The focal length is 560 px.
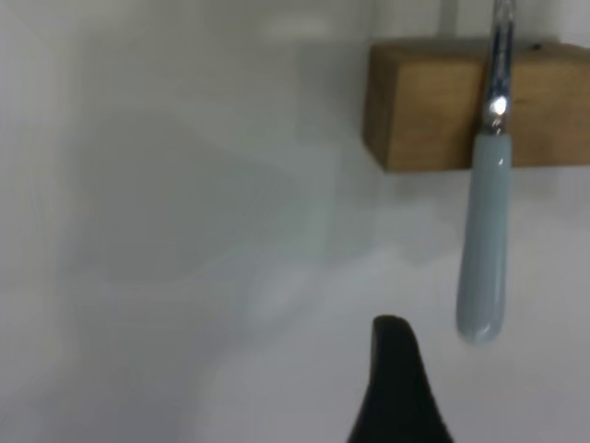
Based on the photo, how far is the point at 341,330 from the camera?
0.718ft

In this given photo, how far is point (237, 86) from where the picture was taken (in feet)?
0.582

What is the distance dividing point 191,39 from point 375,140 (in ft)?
0.207

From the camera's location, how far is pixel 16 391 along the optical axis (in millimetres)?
214

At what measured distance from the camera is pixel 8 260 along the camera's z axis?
19.2 centimetres

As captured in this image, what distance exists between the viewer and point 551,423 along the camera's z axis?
9.89 inches

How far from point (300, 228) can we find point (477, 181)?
6.9cm

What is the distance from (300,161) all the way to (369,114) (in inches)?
1.10

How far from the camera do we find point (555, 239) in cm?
21.3

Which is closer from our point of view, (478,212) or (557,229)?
(478,212)

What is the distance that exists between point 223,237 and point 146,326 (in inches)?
1.79

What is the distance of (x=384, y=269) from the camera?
21.0 cm

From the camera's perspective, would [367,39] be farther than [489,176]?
Yes

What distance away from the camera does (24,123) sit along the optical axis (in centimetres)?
17.5

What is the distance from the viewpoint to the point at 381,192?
197 millimetres

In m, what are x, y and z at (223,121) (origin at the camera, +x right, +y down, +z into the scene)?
(-0.025, -0.034, 0.181)

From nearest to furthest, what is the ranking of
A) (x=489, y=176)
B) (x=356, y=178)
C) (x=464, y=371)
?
(x=489, y=176) → (x=356, y=178) → (x=464, y=371)

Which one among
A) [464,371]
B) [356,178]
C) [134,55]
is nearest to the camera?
[134,55]

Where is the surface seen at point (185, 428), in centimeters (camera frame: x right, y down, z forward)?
(-4.7, 8.1, 23.0)

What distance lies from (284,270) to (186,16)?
3.59 inches

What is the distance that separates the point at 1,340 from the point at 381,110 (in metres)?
0.156

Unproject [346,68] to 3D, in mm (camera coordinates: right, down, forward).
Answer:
(14, -50, 179)

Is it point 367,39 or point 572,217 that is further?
point 572,217
